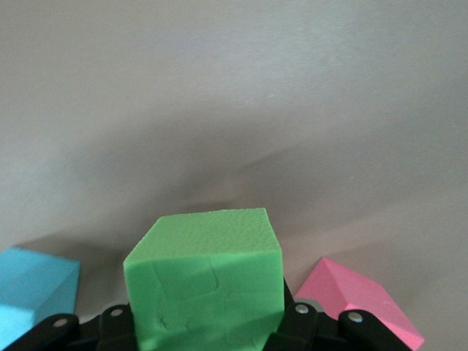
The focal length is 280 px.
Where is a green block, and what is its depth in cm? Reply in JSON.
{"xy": [203, 273], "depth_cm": 10.6}
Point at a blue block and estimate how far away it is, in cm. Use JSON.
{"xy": [38, 281], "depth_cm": 20.9}
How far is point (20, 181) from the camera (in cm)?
21.7
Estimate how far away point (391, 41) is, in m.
0.19
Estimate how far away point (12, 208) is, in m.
0.22
